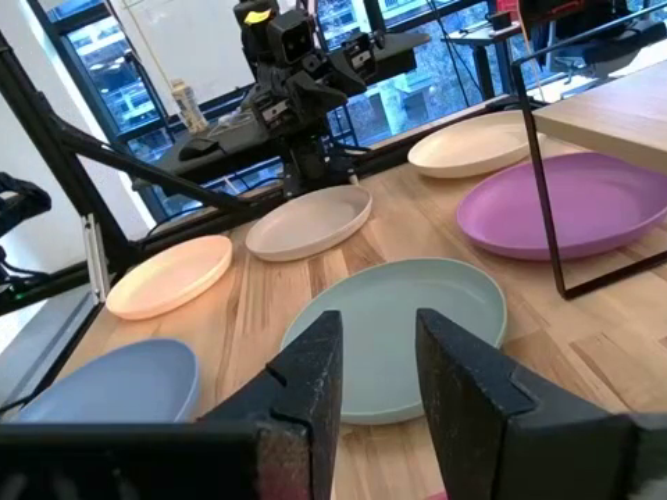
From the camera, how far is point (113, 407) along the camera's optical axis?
423 mm

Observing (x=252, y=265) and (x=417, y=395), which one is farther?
(x=252, y=265)

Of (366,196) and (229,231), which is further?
(229,231)

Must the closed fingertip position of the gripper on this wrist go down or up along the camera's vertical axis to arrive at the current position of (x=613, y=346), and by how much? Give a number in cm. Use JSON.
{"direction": "down", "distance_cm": 4.5}

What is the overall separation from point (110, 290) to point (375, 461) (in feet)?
1.655

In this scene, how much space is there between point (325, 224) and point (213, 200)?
0.234 m

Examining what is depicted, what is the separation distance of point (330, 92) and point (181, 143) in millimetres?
977

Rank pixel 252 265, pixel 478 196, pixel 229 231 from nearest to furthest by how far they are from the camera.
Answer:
pixel 478 196 → pixel 252 265 → pixel 229 231

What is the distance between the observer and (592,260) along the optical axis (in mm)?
372

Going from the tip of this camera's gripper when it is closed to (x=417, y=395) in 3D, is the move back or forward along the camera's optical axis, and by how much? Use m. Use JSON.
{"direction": "forward", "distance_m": 0.202}

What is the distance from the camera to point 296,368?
0.073 m

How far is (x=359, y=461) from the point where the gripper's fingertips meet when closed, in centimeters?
21.1

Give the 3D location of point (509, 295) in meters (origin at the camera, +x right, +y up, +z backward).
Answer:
(0.146, -0.037, -0.373)

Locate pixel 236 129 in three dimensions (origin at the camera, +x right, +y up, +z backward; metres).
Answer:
(-0.267, 0.333, -1.250)

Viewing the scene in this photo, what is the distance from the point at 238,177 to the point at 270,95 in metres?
0.558

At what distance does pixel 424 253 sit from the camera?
47.8 cm

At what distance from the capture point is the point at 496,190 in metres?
0.512

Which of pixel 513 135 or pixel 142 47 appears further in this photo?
pixel 142 47

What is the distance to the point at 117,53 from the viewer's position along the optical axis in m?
3.223

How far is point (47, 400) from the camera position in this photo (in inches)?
16.99

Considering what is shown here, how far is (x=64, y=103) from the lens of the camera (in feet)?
10.351

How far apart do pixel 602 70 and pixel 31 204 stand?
307.9cm

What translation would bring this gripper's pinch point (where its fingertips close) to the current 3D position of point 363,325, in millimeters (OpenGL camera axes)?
(15, -49, -293)

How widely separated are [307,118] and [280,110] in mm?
37

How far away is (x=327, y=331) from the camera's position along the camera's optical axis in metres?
0.090

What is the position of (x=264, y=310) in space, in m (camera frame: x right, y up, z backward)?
(-0.075, -0.066, -0.493)

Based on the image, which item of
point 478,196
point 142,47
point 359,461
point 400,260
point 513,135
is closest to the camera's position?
point 359,461
